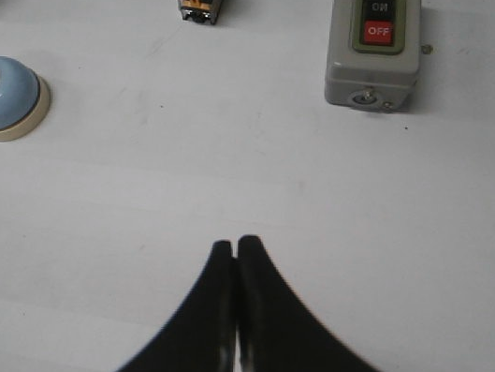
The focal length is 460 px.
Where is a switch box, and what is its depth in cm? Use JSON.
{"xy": [373, 52], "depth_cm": 30.3}
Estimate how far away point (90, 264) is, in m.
0.306
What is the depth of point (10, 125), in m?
0.339
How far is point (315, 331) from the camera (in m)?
0.073
